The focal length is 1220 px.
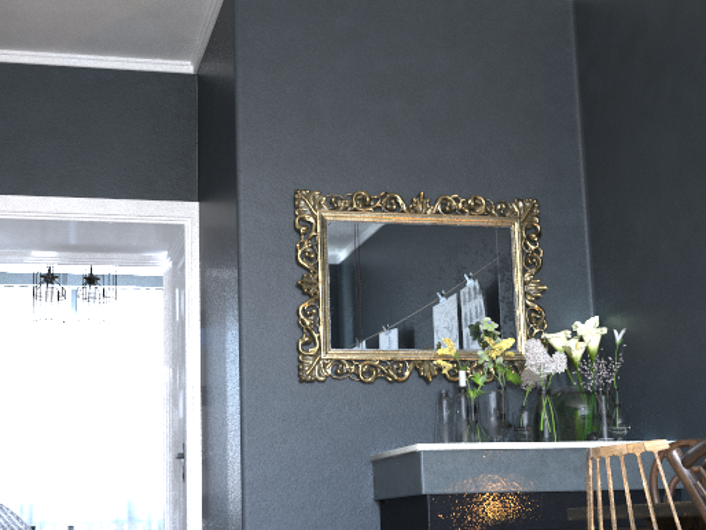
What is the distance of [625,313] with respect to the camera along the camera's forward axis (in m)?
4.84

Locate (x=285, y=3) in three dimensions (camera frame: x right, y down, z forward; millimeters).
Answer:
(-281, -1075, 5047)

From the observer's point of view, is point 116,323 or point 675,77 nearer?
point 675,77

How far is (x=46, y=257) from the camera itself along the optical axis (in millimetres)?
6611

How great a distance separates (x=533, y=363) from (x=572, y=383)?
1.68ft

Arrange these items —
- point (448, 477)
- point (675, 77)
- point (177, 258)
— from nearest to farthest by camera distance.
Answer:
point (448, 477), point (675, 77), point (177, 258)

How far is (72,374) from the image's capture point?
34.4 ft

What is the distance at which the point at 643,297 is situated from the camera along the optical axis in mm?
4704

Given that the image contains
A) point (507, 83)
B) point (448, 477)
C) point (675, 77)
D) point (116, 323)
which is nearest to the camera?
point (448, 477)

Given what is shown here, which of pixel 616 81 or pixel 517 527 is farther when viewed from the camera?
pixel 616 81

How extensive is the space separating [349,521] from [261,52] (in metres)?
1.91

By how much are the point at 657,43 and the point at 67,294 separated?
6665mm

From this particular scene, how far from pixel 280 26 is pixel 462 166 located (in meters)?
0.94

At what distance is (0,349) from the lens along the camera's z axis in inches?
391

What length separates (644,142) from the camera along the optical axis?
473 centimetres

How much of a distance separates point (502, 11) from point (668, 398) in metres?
1.85

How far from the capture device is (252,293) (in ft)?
15.6

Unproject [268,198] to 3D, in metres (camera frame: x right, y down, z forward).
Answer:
(-0.34, -0.26, 4.85)

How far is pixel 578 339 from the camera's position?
5.06 meters

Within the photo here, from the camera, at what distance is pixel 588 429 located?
4.65 meters

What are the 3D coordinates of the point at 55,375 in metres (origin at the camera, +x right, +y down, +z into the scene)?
(-2.46, 0.92, 10.00)

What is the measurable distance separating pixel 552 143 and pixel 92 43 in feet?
7.31

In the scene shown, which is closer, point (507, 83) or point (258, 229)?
point (258, 229)
